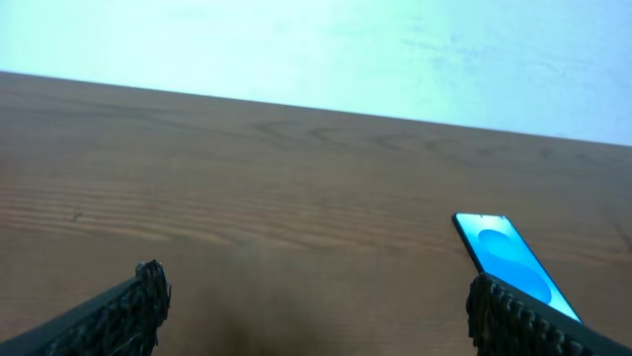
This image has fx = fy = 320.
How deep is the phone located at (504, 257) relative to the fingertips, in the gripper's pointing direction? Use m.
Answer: About 0.208 m along the axis.
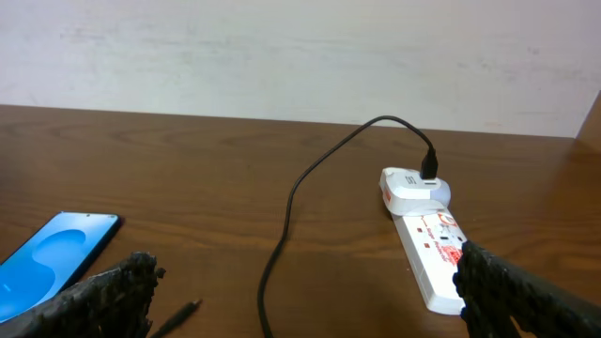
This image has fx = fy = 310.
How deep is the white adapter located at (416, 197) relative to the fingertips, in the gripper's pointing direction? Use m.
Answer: About 0.225 m along the axis.
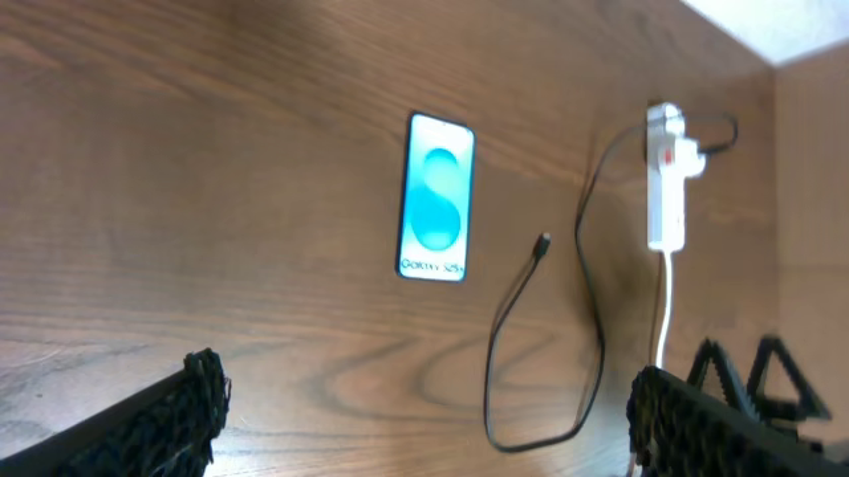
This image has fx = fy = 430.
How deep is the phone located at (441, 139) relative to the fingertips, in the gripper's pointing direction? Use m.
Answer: About 0.356 m along the axis.
